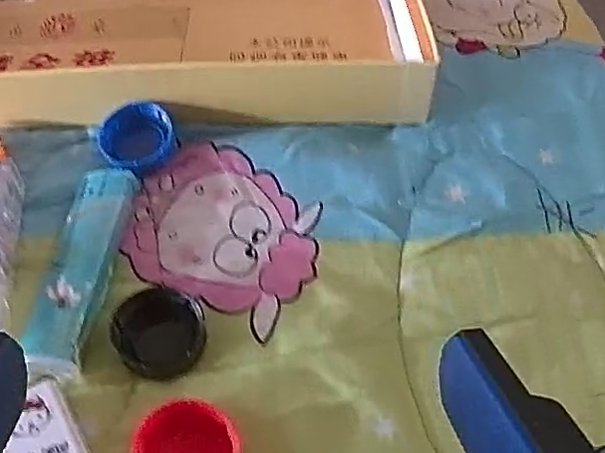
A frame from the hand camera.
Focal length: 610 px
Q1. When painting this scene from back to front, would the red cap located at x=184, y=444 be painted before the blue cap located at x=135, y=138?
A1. no

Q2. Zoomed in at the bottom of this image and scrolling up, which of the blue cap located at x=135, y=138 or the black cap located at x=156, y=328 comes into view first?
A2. the black cap

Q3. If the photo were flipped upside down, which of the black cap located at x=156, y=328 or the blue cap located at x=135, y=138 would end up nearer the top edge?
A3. the black cap

